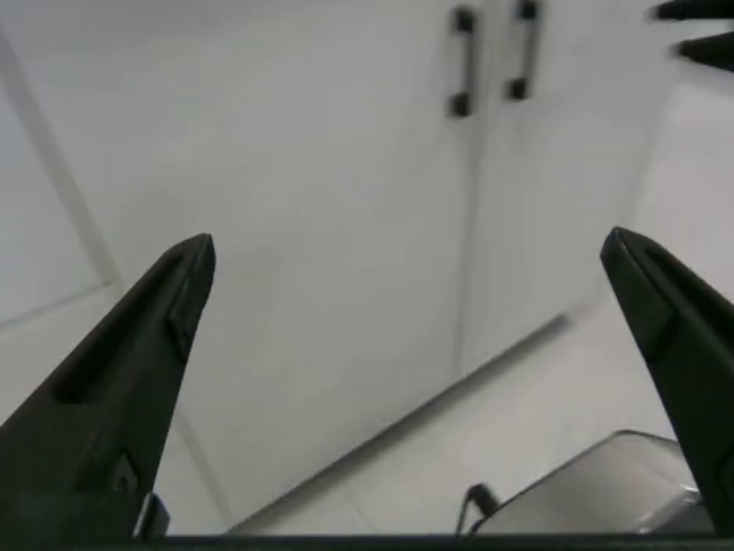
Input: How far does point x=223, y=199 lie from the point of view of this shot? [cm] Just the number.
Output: 42.9
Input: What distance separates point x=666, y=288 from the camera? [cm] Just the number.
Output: 10.4
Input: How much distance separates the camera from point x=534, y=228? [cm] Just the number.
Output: 72.9
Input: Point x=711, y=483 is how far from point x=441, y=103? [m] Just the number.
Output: 0.474
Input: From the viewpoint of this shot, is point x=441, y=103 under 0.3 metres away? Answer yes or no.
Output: No
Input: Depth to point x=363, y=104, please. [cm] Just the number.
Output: 46.2
